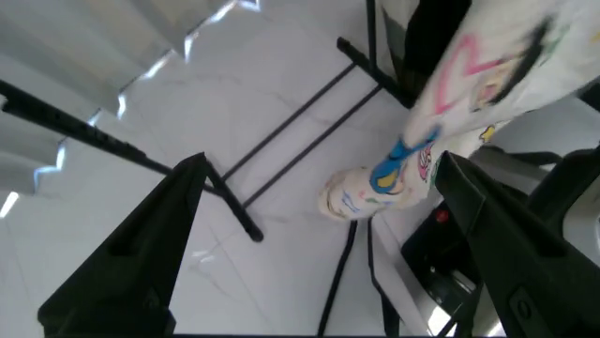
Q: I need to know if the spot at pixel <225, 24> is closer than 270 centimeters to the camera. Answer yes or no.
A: Yes.
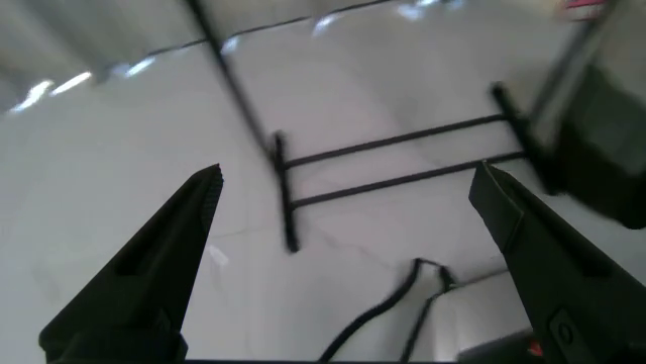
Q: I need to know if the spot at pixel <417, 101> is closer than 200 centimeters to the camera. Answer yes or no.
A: Yes.
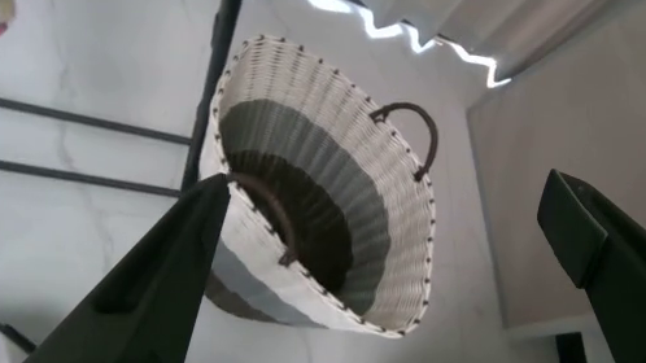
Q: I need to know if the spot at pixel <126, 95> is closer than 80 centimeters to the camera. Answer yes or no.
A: No.
